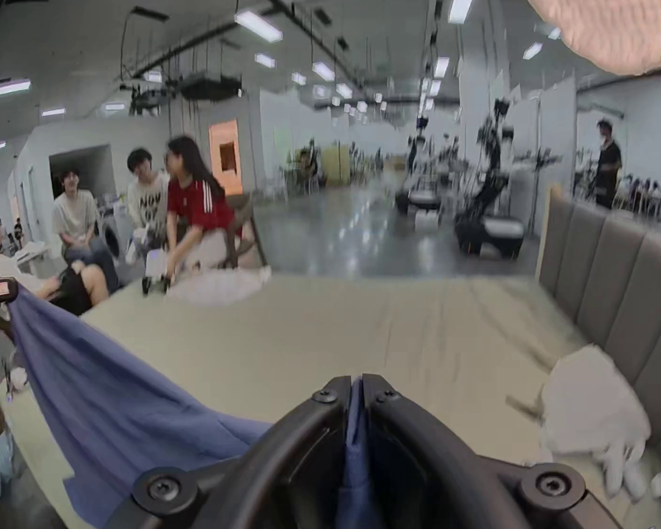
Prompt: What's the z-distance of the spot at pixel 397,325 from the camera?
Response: 29.5 inches.

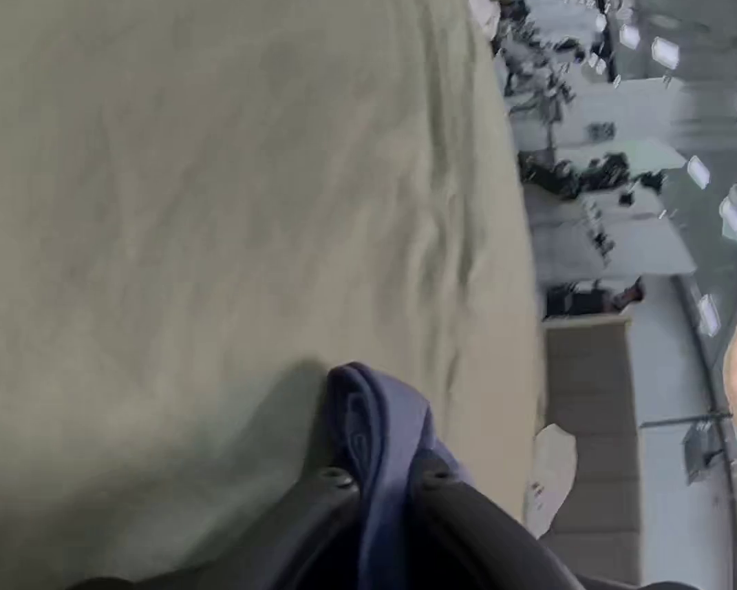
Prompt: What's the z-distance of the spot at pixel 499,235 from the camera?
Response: 17.7 inches.

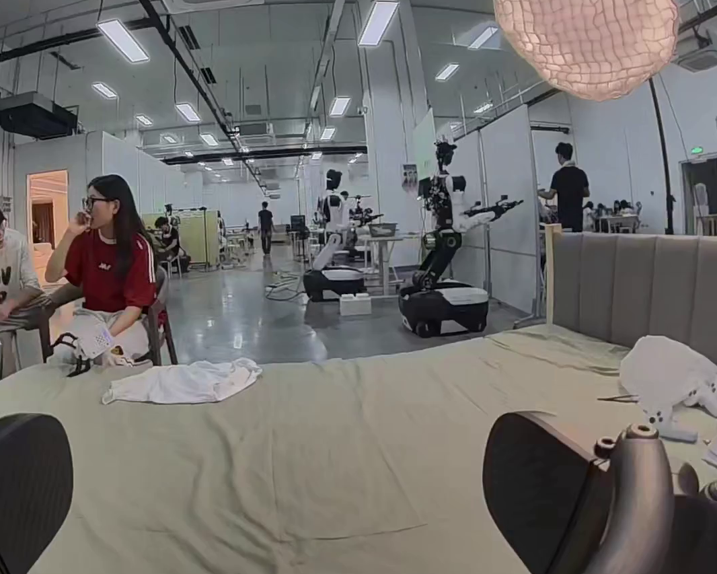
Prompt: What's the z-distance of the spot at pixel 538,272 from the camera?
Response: 118.2 inches.

